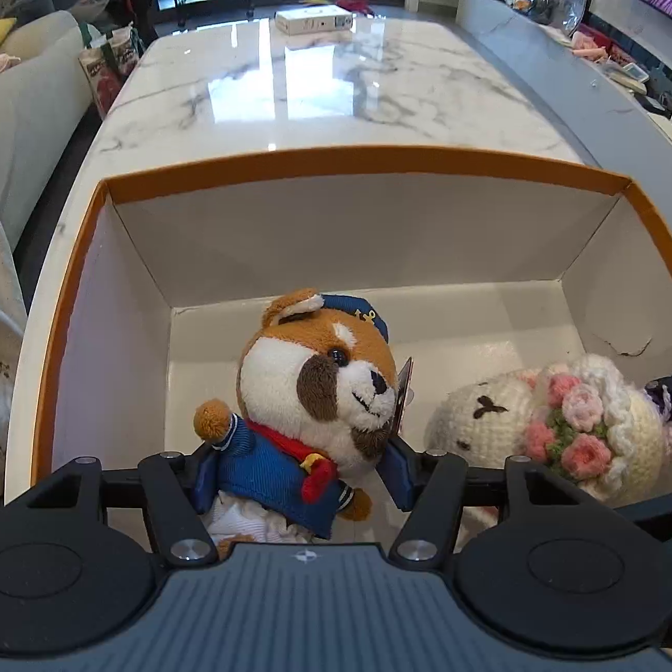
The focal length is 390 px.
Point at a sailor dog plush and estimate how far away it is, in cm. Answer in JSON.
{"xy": [304, 393], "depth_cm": 12.0}
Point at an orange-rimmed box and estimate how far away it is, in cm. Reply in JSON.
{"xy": [353, 159], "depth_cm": 15.6}
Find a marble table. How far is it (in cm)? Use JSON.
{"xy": [329, 88], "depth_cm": 38.8}
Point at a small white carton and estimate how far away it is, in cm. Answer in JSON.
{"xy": [314, 20], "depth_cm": 47.0}
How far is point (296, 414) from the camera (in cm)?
11.9
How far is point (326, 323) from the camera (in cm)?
13.6
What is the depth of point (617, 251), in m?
0.182
